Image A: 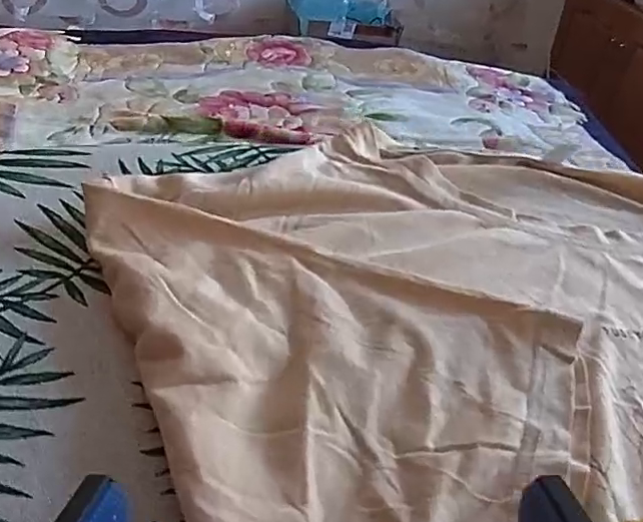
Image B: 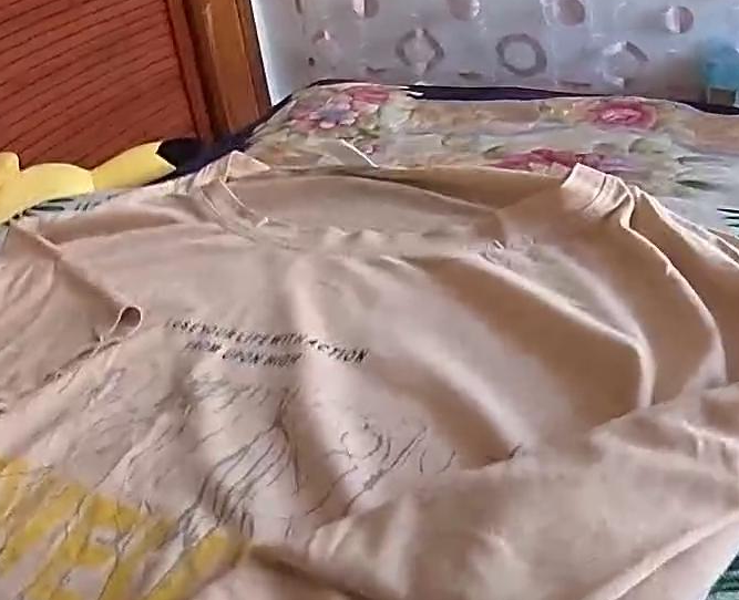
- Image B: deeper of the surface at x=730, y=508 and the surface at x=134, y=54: surface at x=134, y=54
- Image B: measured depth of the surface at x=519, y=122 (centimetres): 126
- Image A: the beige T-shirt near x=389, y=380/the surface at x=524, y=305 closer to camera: beige T-shirt near x=389, y=380
